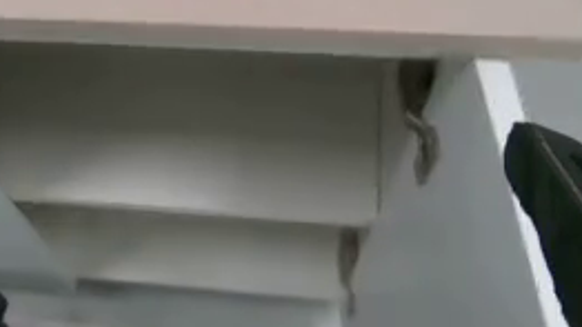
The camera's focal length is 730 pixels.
For this photo, is the point at (x=209, y=259) or the point at (x=496, y=161) closer to the camera? Answer: the point at (x=496, y=161)
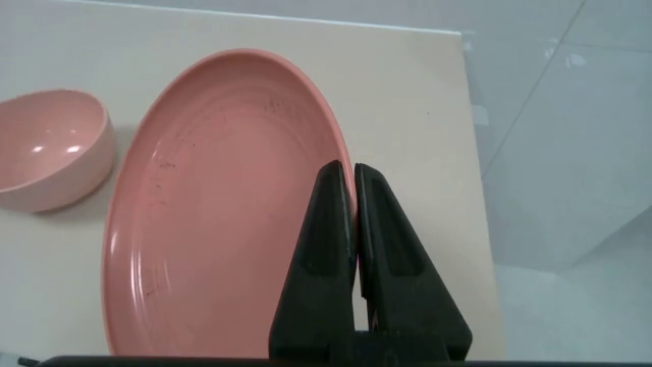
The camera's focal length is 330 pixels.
For this photo, is the pink bowl at (x=46, y=143) or the pink plate at (x=225, y=204) closer to the camera? Answer: the pink plate
